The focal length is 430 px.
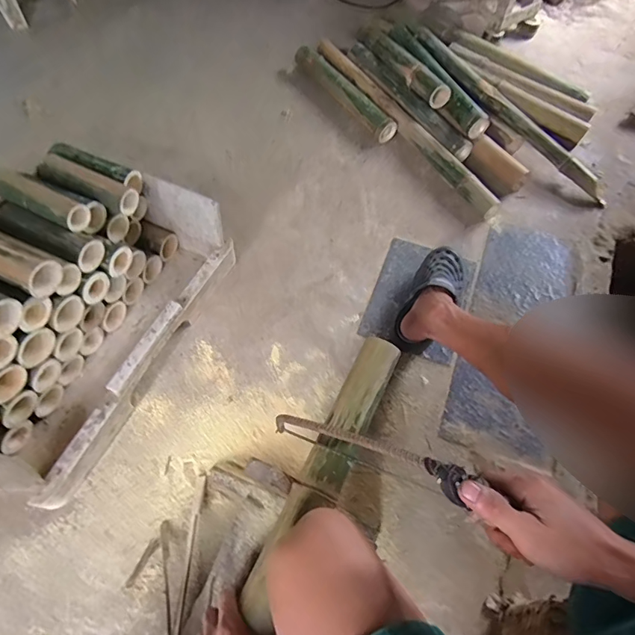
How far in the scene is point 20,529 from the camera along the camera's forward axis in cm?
72.5

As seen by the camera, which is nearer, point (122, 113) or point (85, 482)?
point (85, 482)

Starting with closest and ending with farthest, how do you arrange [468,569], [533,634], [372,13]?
1. [533,634]
2. [468,569]
3. [372,13]

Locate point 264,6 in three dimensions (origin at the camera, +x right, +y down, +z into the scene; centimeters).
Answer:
(-20.4, -118.7, 164.6)

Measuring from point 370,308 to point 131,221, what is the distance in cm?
55.5

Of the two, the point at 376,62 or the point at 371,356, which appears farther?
the point at 376,62

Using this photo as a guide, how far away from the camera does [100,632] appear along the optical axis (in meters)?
0.668

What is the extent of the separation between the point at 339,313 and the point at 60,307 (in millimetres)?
541

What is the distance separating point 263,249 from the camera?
1060mm

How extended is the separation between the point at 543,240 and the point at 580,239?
93mm

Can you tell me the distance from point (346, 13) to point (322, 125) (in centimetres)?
48.4

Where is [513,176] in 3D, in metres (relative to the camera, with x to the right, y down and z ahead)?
(0.533, -0.383, 1.173)

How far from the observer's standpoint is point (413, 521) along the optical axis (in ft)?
2.504

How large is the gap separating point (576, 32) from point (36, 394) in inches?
83.08

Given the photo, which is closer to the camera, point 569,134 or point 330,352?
point 330,352

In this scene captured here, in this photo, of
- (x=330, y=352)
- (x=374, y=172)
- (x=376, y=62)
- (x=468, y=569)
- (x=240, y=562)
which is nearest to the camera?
(x=240, y=562)

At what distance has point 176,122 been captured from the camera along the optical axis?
1247 millimetres

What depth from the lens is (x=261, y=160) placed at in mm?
1213

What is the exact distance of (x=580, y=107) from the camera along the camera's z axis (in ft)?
4.191

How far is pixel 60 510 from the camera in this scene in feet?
2.435

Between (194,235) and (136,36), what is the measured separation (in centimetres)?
106.6

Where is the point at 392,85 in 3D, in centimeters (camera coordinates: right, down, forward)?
(22.7, -70.1, 130.4)

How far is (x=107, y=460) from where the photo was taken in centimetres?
78.9
